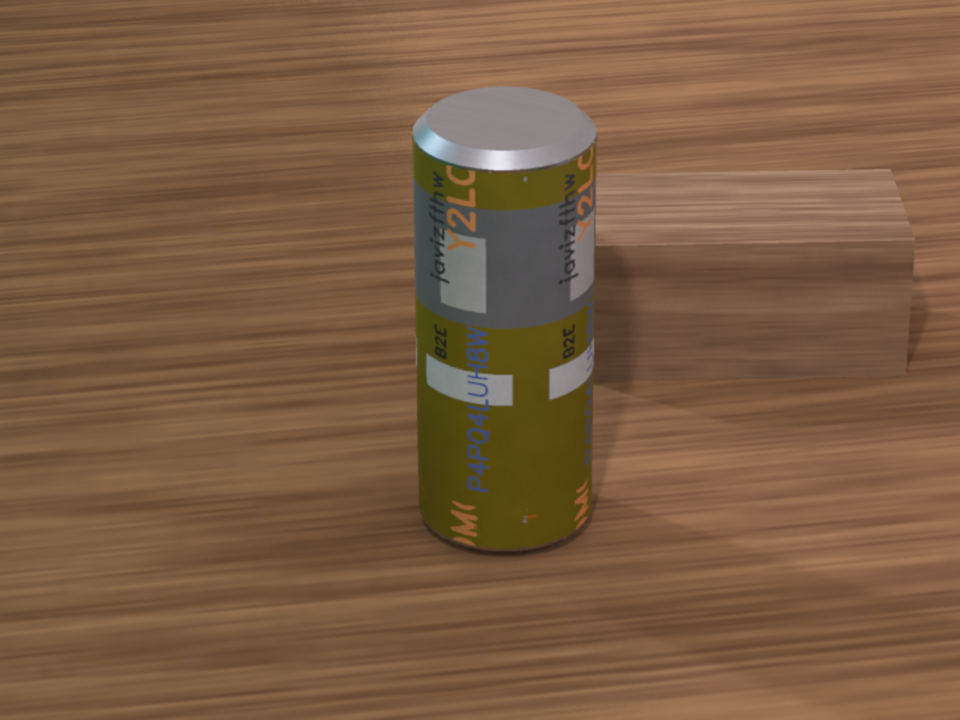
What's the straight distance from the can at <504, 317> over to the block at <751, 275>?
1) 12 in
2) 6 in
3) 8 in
2) 6 in
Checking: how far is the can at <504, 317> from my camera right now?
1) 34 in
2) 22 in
1) 34 in
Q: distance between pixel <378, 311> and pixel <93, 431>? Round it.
5 in
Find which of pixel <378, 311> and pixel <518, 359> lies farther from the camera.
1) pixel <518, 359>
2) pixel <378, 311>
2) pixel <378, 311>
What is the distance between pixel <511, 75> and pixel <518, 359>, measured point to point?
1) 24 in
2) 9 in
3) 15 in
3) 15 in
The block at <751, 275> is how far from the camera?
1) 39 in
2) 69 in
1) 39 in
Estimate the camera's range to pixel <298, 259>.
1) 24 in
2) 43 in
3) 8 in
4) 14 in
2) 43 in
